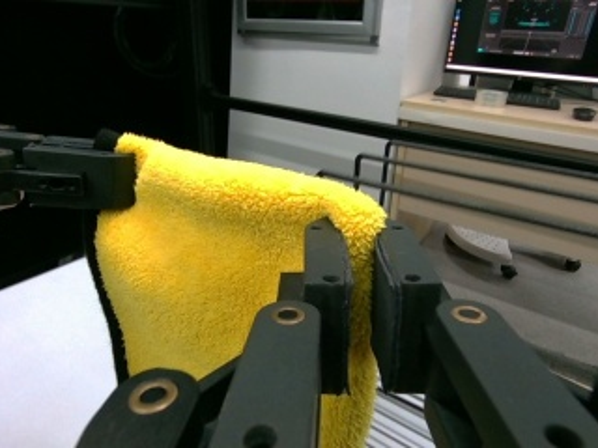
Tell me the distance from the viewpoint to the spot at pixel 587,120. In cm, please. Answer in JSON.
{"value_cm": 118.5}

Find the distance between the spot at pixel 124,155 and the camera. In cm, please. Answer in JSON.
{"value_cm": 17.2}

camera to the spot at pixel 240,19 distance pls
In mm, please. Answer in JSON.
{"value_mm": 1684}

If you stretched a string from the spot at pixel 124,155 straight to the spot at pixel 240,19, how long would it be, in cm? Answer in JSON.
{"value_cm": 172.7}

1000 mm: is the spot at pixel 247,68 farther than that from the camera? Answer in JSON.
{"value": true}

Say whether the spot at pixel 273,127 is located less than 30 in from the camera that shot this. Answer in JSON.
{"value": false}

